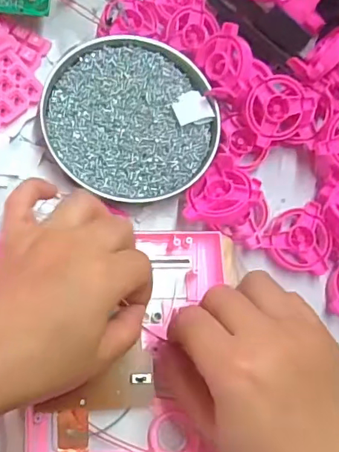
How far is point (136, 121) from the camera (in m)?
0.37
